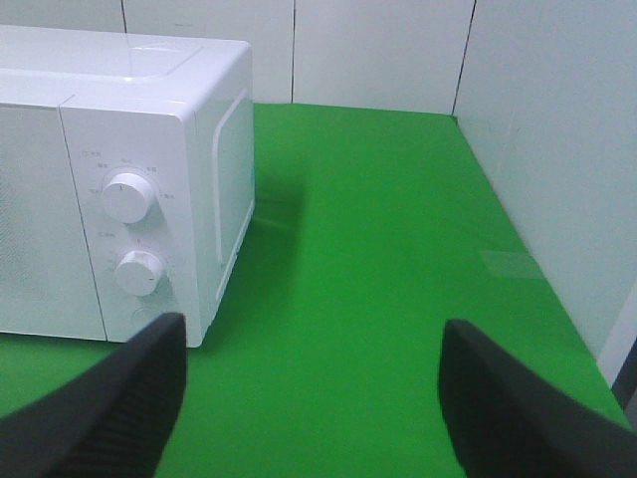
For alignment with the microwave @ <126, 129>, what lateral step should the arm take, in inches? 5.4 inches left
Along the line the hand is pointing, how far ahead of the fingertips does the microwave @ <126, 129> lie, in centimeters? 27.0 centimeters
